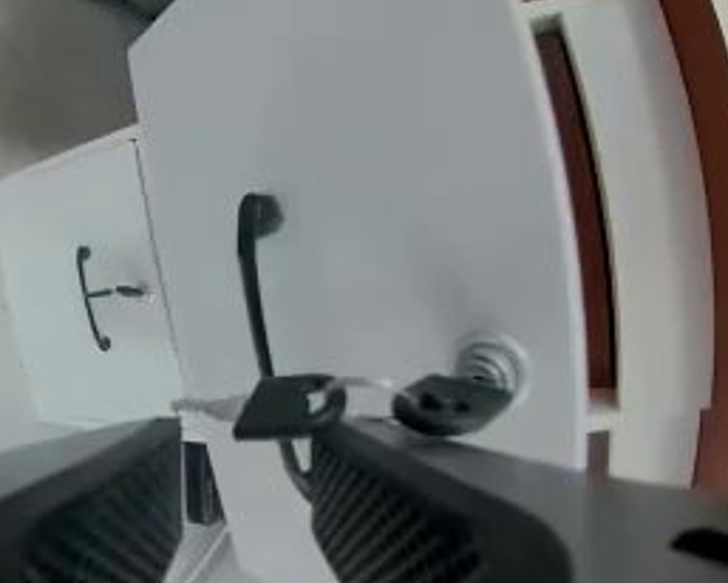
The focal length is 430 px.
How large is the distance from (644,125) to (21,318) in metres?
0.651

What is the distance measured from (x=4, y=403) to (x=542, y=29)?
672mm

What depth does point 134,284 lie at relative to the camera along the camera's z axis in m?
0.378

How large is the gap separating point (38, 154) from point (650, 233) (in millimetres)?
693

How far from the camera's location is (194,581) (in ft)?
2.181

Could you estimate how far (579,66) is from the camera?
263 millimetres

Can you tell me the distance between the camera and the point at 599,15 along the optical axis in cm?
25.1

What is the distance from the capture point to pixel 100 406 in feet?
1.415

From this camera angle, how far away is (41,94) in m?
0.465

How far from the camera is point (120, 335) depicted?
1.305 feet

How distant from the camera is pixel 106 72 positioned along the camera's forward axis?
0.590 metres

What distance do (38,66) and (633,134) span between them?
72.3cm

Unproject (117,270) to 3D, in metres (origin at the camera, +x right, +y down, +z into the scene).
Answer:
(-0.241, -0.015, 0.378)

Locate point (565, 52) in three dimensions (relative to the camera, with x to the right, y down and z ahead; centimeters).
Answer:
(14.8, -15.9, 27.0)

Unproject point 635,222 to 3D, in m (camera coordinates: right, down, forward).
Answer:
(0.187, -0.041, 0.282)

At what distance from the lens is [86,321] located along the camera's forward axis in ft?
1.330

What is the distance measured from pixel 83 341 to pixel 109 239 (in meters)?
0.132
